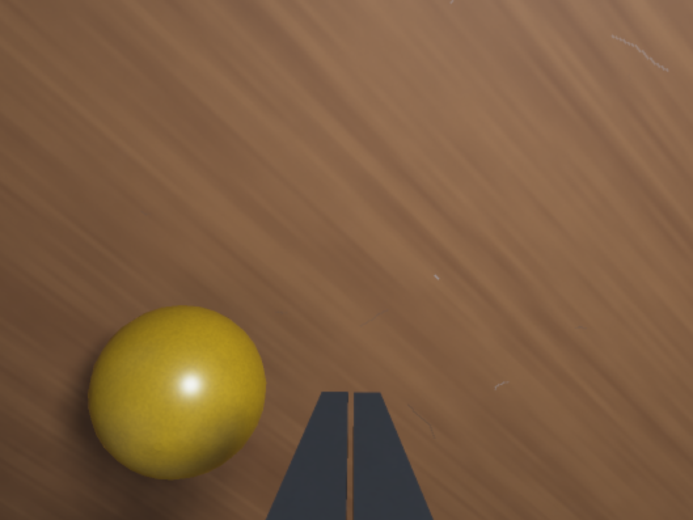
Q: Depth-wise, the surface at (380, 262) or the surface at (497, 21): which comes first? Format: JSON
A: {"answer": "surface at (497, 21)"}
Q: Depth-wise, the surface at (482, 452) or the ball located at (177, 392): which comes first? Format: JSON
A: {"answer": "ball located at (177, 392)"}
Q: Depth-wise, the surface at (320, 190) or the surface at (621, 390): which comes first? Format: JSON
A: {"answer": "surface at (320, 190)"}
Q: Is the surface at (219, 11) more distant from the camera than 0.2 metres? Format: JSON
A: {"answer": false}
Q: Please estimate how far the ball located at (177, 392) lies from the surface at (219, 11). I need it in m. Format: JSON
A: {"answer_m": 0.088}
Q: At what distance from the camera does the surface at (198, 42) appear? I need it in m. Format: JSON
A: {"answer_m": 0.145}
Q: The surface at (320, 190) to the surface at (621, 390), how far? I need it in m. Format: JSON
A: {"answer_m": 0.112}
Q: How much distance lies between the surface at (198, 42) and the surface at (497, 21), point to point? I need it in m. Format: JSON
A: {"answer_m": 0.071}
